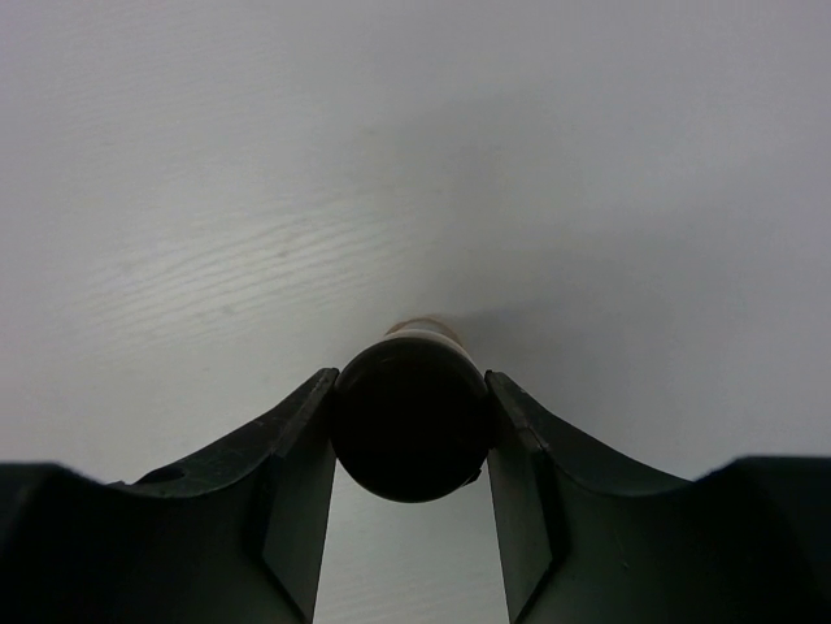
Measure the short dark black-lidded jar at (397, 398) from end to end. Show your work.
Physical size: about 3.9 cm
Endpoints: (365, 350), (457, 488)
Size in pixels = sqrt((457 - 365)^2 + (488 - 350)^2) = 166 px
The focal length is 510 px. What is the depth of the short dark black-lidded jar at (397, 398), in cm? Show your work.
Distance from the camera = focal length * physical size / size in pixels = 510 * 3.9 / 166 = 12.0 cm
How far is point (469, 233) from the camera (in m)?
0.229
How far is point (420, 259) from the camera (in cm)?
22.8
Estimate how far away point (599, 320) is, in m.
0.234
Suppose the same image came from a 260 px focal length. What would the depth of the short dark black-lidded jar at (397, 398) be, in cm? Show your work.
Distance from the camera = focal length * physical size / size in pixels = 260 * 3.9 / 166 = 6.1 cm
